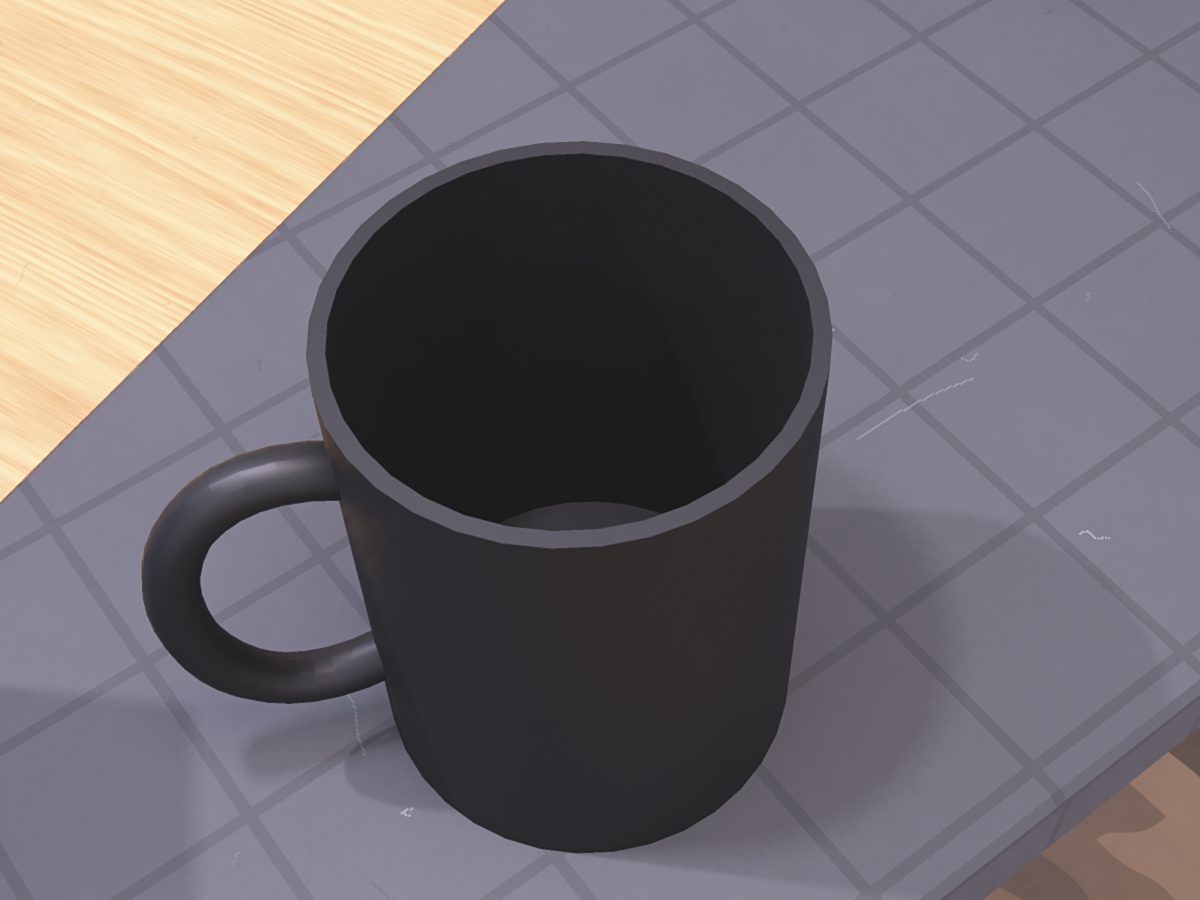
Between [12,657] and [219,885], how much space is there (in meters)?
0.071

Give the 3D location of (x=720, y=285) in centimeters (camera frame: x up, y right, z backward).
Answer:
(2.9, 2.1, -31.6)

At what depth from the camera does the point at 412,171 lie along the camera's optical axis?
455mm

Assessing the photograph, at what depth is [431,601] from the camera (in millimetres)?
281

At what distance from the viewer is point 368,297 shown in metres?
0.300

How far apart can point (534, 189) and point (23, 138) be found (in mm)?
212

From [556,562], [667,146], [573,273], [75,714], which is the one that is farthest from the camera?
[667,146]

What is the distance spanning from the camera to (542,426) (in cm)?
36.5

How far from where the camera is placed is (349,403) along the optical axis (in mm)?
302

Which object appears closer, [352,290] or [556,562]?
[556,562]

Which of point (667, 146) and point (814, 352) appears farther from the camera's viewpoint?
point (667, 146)

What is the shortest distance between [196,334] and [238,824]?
12.8 centimetres

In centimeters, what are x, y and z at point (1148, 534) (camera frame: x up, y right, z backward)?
(-1.8, 11.9, -38.5)

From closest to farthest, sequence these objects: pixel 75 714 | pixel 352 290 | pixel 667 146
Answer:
pixel 352 290
pixel 75 714
pixel 667 146

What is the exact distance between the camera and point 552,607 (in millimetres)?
270

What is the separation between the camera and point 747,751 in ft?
1.118

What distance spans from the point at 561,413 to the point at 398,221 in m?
0.076

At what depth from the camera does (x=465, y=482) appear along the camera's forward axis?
1.203ft

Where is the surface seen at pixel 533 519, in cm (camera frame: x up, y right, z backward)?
(-1.5, -1.4, -38.6)

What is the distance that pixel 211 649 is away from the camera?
1.033ft

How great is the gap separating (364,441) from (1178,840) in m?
1.152

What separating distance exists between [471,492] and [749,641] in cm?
8.9

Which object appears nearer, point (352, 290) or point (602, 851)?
point (352, 290)
